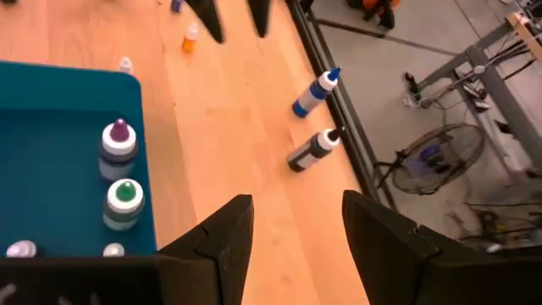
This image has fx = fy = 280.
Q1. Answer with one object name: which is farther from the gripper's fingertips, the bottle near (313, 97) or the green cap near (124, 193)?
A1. bottle

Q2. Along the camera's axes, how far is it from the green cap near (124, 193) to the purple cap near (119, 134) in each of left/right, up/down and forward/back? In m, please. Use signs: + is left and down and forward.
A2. [0.014, -0.051, 0.017]

